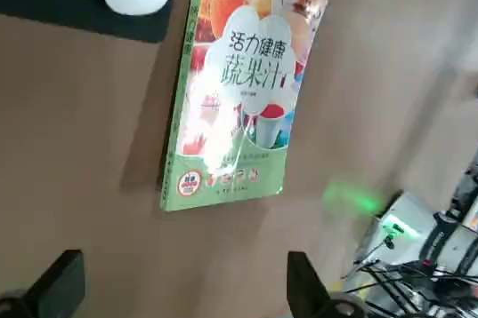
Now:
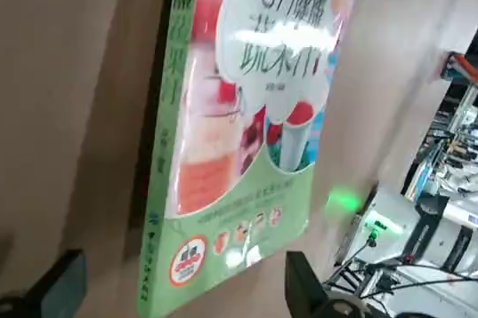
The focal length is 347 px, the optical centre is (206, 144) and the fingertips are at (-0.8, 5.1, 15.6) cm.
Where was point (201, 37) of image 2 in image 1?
[195, 67]
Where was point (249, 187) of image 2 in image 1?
[232, 151]
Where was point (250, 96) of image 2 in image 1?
[229, 97]
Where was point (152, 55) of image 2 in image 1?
[173, 75]
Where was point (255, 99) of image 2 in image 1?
[233, 99]
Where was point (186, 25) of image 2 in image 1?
[187, 62]
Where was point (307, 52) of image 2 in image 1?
[273, 74]
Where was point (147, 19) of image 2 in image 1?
[171, 59]
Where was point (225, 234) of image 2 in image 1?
[214, 176]
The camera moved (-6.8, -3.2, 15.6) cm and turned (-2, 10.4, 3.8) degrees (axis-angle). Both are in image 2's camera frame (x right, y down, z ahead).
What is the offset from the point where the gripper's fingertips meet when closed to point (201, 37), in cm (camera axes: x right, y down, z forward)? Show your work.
In image 1: (195, 67)
Lens distortion: small
With the camera's turn undone = (195, 67) rotated by (2, -10.4, -3.8) degrees = (125, 55)
Shift in x = 125 − 201 = -76 px
Pixels from centre = 125 − 206 = -81 px
Depth = (focal length × move right − pixels from centre × move ahead) / shift = (347 × (-6.8) − (-81) × 15.6) / (-76) = (-2359.6 − (-1263.6)) / (-76) = -1096 / (-76) = 14.4 cm
Right of the camera = (x − centre x) × depth / focal length = (201 − 206) × 14.4 / 347 = -0.2 cm
Down from the camera = (y − centre y) × depth / focal length = (37 − 144) × 14.4 / 347 = -4.4 cm
Offset = (right, down, depth) − fingertips = (-0.2, -4.4, 14.4) − (-0.8, 5.1, 15.6) = (0.6, -9.5, -1.2) cm
Is that point where the fingertips would close? no
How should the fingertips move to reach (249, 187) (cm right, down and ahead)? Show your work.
In image 1: (232, 151)
Lens distortion: small
With the camera's turn undone = (232, 151) rotated by (2, -10.4, -3.8) degrees = (169, 139)
Shift in x = 169 − 249 = -80 px
Pixels from centre = 169 − 206 = -37 px
Depth = (focal length × move right − pixels from centre × move ahead) / shift = (347 × (-6.8) − (-37) × 15.6) / (-80) = (-2359.6 − (-577.2)) / (-80) = -1782.4 / (-80) = 22.3 cm
Right of the camera = (x − centre x) × depth / focal length = (249 − 206) × 22.3 / 347 = 2.8 cm
Down from the camera = (y − centre y) × depth / focal length = (187 − 144) × 22.3 / 347 = 2.8 cm
Offset = (right, down, depth) − fingertips = (2.8, 2.8, 22.3) − (-0.8, 5.1, 15.6) = (3.6, -2.3, 6.7) cm
Is that point where the fingertips would close? no
